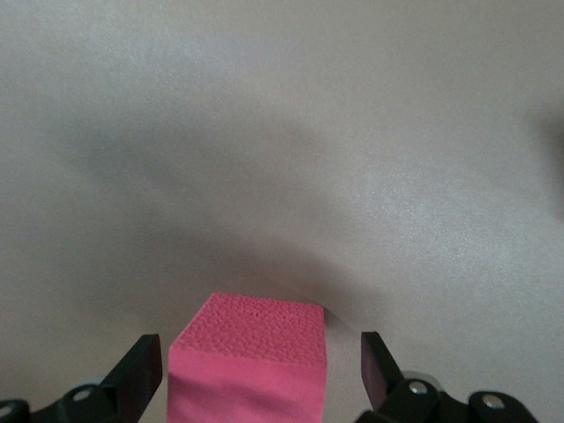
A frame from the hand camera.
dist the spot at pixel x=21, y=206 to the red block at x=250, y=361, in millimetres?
~154 mm

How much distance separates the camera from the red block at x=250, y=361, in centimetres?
~12.4 cm

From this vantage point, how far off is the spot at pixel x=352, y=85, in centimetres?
~16.7 cm

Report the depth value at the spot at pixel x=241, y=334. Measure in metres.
~0.140 m

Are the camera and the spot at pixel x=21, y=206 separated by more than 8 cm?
yes

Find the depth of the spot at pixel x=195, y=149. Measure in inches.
~6.9 in

